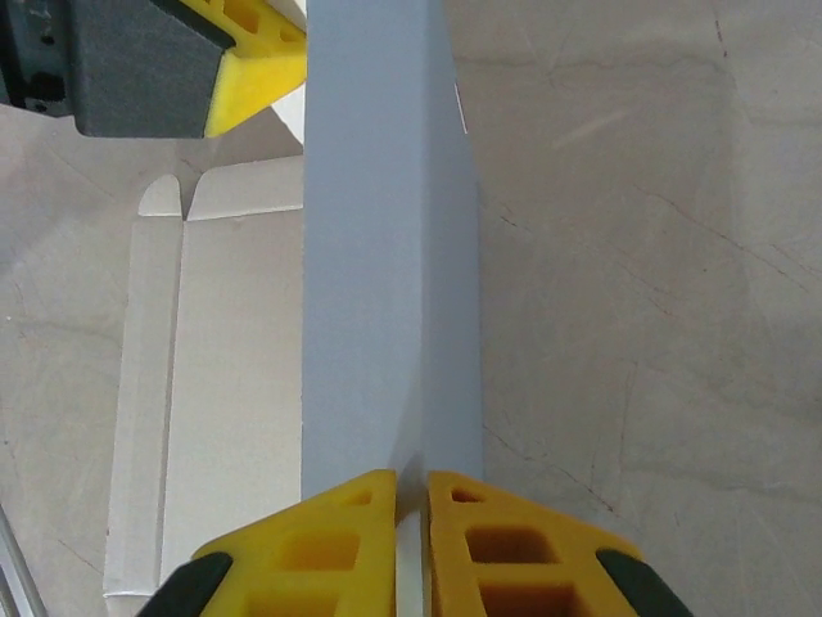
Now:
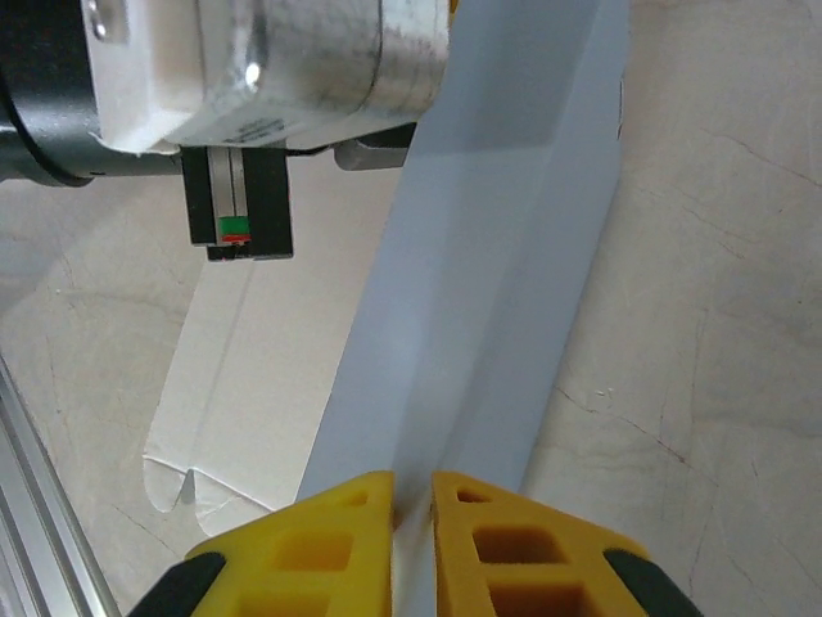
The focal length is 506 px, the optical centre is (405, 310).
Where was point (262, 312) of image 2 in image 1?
[213, 349]
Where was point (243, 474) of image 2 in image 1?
[190, 512]
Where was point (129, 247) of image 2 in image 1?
[82, 277]
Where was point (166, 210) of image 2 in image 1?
[120, 241]
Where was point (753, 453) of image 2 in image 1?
[676, 503]
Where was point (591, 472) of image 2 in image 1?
hidden
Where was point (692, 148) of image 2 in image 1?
[626, 205]
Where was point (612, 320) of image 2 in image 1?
[548, 370]
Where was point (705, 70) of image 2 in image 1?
[639, 130]
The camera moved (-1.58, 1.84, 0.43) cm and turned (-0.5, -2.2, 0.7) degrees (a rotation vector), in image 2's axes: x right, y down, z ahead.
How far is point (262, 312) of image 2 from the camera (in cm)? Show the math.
Same point in image 1: (213, 349)
Lens distortion: small
Without the rotation = (213, 349) rotated by (0.5, 2.2, -0.7) degrees = (235, 346)
Disparity in y = 346 - 312 = 34 px
Pixels from centre = 346 - 310 = 36 px
Depth = (focal length × move down - pixels from centre × move ahead) / disparity = (506 × 1.84 - 36 × 0.43) / 34 = (931.04 - 15.48) / 34 = 915.56 / 34 = 26.9 cm
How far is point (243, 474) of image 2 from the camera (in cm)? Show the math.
Same point in image 1: (190, 512)
Lens distortion: small
Without the rotation = (190, 512) rotated by (0.5, 2.2, -0.7) degrees = (216, 506)
Disparity in y = 506 - 474 = 32 px
Pixels from centre = 506 - 310 = 196 px
Depth = (focal length × move down - pixels from centre × move ahead) / disparity = (506 × 1.84 - 196 × 0.43) / 32 = (931.04 - 84.28) / 32 = 846.76 / 32 = 26.5 cm
